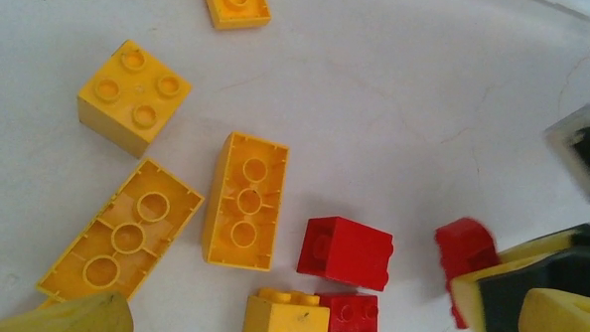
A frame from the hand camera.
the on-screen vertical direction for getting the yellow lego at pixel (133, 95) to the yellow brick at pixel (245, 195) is down
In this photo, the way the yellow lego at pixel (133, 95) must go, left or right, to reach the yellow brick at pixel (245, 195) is right.
